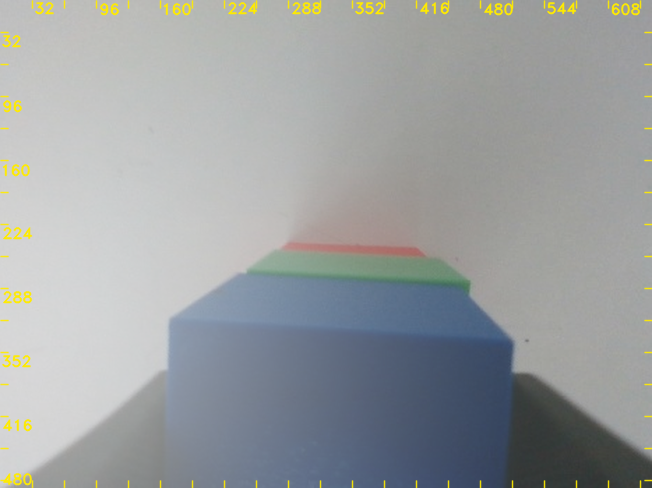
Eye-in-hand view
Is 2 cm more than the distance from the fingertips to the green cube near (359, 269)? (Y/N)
N.

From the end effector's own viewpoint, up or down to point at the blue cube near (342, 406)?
Up.

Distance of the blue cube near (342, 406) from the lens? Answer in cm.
9.4 cm.

